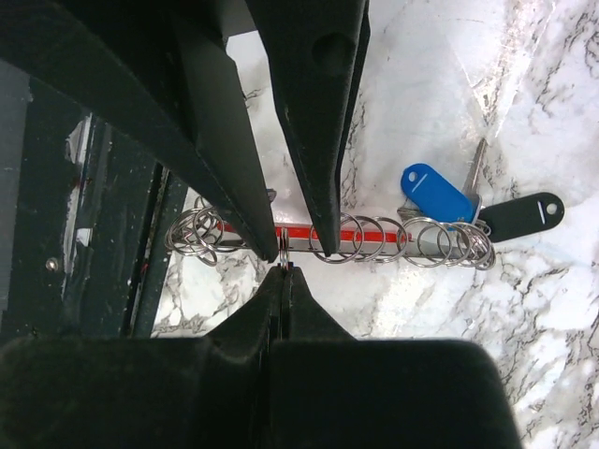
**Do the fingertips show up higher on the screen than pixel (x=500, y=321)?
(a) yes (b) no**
(a)

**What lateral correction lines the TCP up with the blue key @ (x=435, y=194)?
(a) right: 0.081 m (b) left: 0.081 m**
(a)

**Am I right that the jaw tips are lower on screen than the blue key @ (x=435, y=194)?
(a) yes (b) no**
(a)

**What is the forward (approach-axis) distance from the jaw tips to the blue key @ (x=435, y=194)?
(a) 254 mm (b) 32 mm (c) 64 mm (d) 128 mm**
(c)

